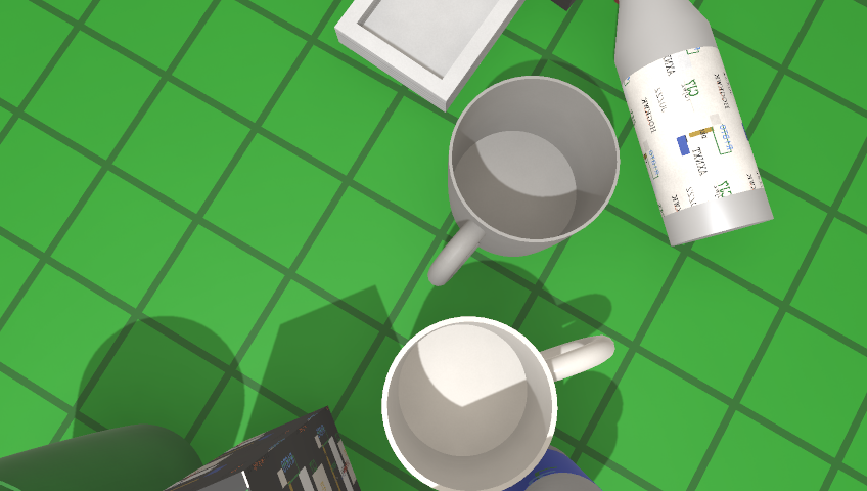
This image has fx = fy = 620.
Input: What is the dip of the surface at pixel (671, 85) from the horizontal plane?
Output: Around 29°.
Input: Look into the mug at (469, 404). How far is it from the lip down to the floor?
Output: Around 5.9 cm.
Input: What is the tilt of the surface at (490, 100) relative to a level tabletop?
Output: Around 89°.
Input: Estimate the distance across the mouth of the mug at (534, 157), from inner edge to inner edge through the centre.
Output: Around 6.9 cm.
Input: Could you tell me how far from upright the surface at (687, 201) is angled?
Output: Around 40°.
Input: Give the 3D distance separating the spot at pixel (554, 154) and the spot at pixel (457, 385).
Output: Around 13.0 cm.
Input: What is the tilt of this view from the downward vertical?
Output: Around 7°.
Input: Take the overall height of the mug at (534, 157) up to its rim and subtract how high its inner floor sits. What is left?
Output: Around 6.6 cm.
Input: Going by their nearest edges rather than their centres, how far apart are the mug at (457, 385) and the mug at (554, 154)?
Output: Around 1.6 cm.
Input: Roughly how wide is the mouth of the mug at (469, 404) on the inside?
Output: Around 6.7 cm.
